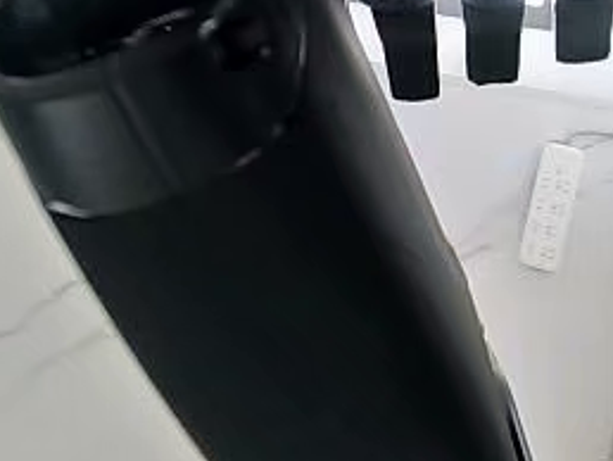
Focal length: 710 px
In camera coordinates, the spot at pixel 253,338 has a depth of 71 mm.
The z-distance from the camera to the spot at pixel 229,350 is 72 mm.
As the crow flies, the spot at pixel 81,84 to the spot at pixel 129,217 is 12 mm.
The scene depth at the spot at pixel 81,84 is 59 mm.
The estimated depth of the spot at pixel 445,383 from the camera is 77 mm.
Relative to the camera, the spot at pixel 129,217 sits at a depth of 65 mm.
The Euclidean distance from the spot at pixel 352,260 to the spot at pixel 253,338 measures 12 mm.
